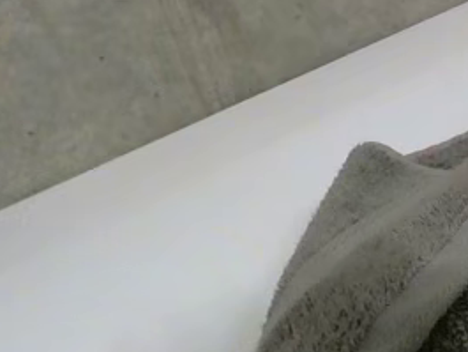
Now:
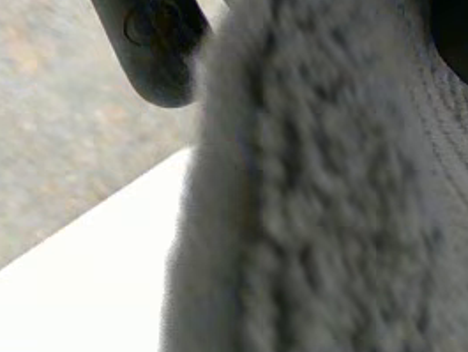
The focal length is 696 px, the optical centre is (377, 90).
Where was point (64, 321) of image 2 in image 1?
out of view
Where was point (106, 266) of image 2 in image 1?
out of view
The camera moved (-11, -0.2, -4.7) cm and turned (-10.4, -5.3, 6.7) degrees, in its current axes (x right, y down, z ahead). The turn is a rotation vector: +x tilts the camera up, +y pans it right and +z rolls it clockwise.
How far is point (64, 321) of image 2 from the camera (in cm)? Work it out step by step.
Match in image 1: out of view, so can't triangulate
Depth ≈ 48.8 cm
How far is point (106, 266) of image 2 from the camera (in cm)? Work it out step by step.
Match in image 1: out of view, so can't triangulate
Depth ≈ 52.8 cm
